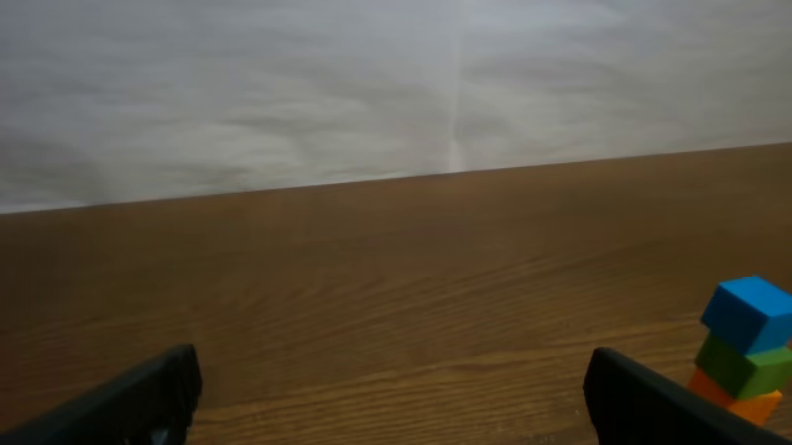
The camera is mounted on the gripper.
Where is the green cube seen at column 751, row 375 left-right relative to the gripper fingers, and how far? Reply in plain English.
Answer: The side-to-side move that centers the gripper on the green cube seen at column 751, row 375 is 0.182 metres right.
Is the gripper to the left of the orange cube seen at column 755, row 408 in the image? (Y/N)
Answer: Y
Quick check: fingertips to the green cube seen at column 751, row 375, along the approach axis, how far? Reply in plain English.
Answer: Along the gripper's pointing direction, the green cube seen at column 751, row 375 lies ahead of the fingertips by 0.090 metres.
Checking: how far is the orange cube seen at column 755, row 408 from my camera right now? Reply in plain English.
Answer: The camera's distance to the orange cube seen at column 755, row 408 comes out to 0.220 metres.
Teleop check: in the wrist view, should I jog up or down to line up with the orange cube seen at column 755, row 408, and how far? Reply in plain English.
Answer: Aligning the fingers with the orange cube seen at column 755, row 408, as seen in the wrist camera, takes a vertical move of 0.115 metres down.
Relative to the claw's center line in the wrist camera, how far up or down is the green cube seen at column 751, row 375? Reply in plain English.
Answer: In gripper coordinates, the vertical delta from the gripper's pointing axis to the green cube seen at column 751, row 375 is 0.087 metres down.
